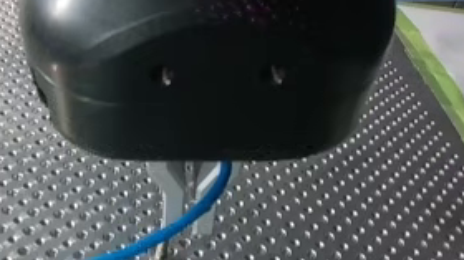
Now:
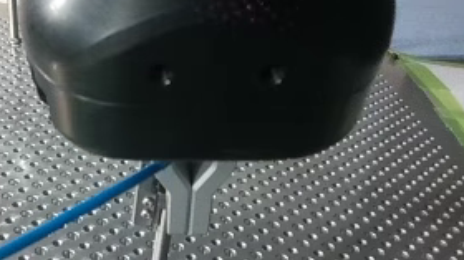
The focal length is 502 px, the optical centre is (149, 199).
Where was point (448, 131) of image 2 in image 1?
[415, 71]
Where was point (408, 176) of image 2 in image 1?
[377, 112]
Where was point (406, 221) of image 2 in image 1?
[373, 151]
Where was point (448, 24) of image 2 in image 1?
out of view
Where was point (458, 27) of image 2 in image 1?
out of view
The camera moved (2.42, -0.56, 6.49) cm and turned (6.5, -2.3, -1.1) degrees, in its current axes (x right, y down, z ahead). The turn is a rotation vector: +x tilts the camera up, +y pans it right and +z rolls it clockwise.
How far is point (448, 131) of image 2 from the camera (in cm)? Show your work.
Match in image 1: (415, 71)
Lens distortion: small
Corrected for the turn = (415, 71) rotated by (-6.5, 2.3, 1.1) degrees = (437, 133)
Disparity in x = 437 - 448 = -11 px
Pixels from centre = 437 - 149 = 288 px
Depth = (focal length × move right - pixels from centre × move ahead) / disparity = (502 × 2.42 - 288 × 6.49) / (-11) = (1214.84 - 1869.12) / (-11) = -654.28 / (-11) = 59.5 cm
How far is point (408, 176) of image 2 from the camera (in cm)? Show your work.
Match in image 1: (377, 112)
Lens distortion: small
Corrected for the turn = (377, 112) rotated by (-6.5, 2.3, 1.1) degrees = (400, 173)
Disparity in x = 400 - 408 = -8 px, too small to triangulate
Depth by eye ≈ 50.1 cm
